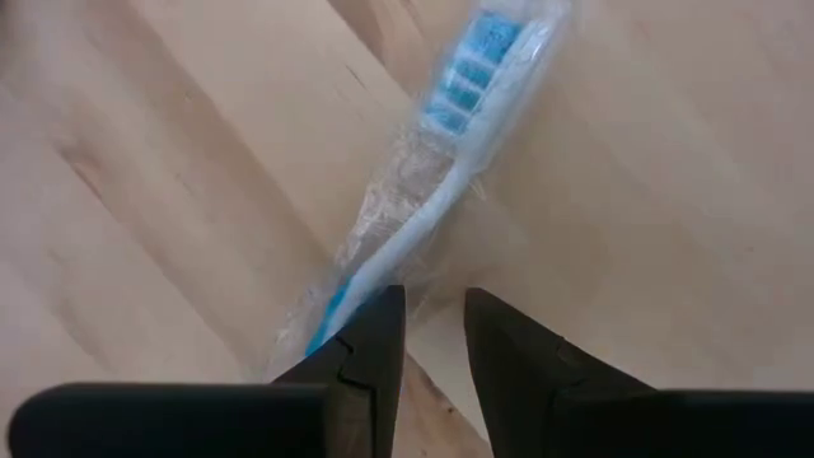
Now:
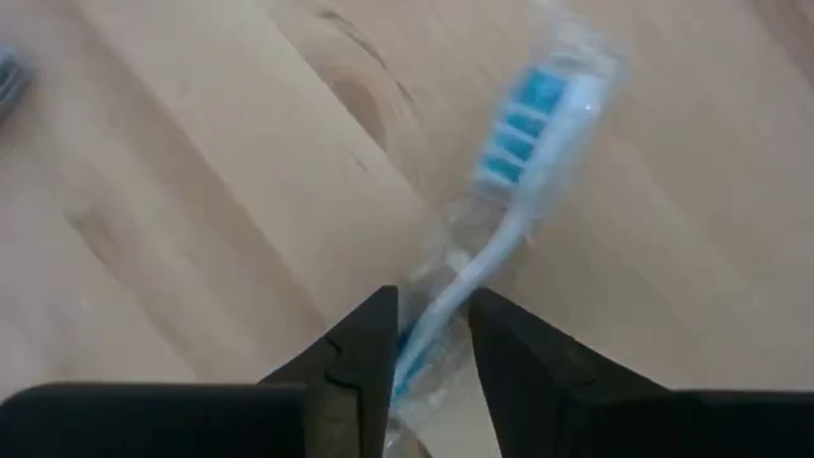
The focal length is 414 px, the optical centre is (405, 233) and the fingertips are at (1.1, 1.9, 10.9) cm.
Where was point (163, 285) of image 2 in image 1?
[158, 216]
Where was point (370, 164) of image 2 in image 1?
[366, 78]
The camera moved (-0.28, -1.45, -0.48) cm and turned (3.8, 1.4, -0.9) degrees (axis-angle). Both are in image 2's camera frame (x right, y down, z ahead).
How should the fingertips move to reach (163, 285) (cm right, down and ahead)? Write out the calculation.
Match in image 1: (158, 216)
Lens distortion: small
With the camera's turn undone = (158, 216) rotated by (-3.8, -1.4, 0.9) degrees = (144, 239)
Disparity in y = 239 - 285 = -46 px
Pixels from centre = 239 - 233 = 6 px
Depth = (focal length × move down - pixels from centre × move ahead) / disparity = (414 × (-1.45) - 6 × (-0.48)) / (-46) = (-600.3 - (-2.88)) / (-46) = -597.42 / (-46) = 13.0 cm
Right of the camera = (x - centre x) × depth / focal length = (163 - 405) × 13.0 / 414 = -7.6 cm
Down from the camera = (y - centre y) × depth / focal length = (285 - 233) × 13.0 / 414 = 1.6 cm
Offset = (right, down, depth) - fingertips = (-7.6, 1.6, 13.0) - (1.1, 1.9, 10.9) = (-8.7, -0.3, 2.1) cm
Between the fingers? no
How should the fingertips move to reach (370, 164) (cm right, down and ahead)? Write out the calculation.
Match in image 1: (366, 78)
Lens distortion: small
With the camera's turn undone = (366, 78) rotated by (-3.8, -1.4, 0.9) degrees = (359, 108)
Disparity in y = 108 - 164 = -56 px
Pixels from centre = 108 - 233 = -125 px
Depth = (focal length × move down - pixels from centre × move ahead) / disparity = (414 × (-1.45) - (-125) × (-0.48)) / (-56) = (-600.3 - 60) / (-56) = -660.3 / (-56) = 11.8 cm
Right of the camera = (x - centre x) × depth / focal length = (370 - 405) × 11.8 / 414 = -1.0 cm
Down from the camera = (y - centre y) × depth / focal length = (164 - 233) × 11.8 / 414 = -2.0 cm
Offset = (right, down, depth) - fingertips = (-1.0, -2.0, 11.8) - (1.1, 1.9, 10.9) = (-2.1, -3.9, 0.9) cm
Between the fingers? no
